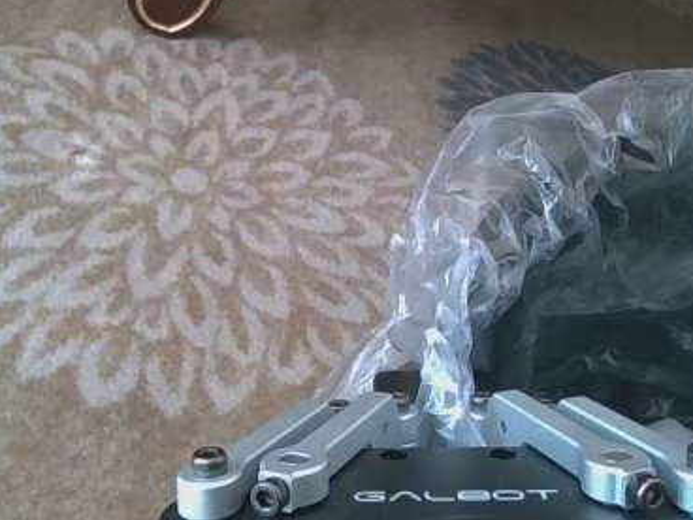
Find the distance between the surface at x=490, y=53 and the camera. [mm] Reply in plain English.

It's about 929 millimetres away.

Calculate the distance from the surface at x=6, y=8 to the surface at x=16, y=49. [mm] Reply in plain English.

approx 63 millimetres

What's the distance between the surface at x=209, y=179 and the surface at x=315, y=53, in mm? Reply in plain English.

Close to 239 millimetres.

Of the two, the surface at x=140, y=296 and the surface at x=6, y=8, which is closest to the camera? Reply in plain English.

The surface at x=140, y=296 is in front.

